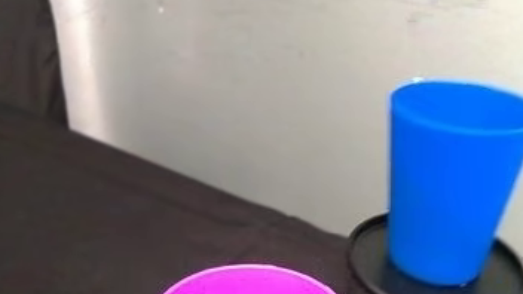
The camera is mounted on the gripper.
- estimated width of the blue cup: 51 millimetres
- the blue cup max extent: 93 millimetres
- depth at the blue cup: 228 millimetres
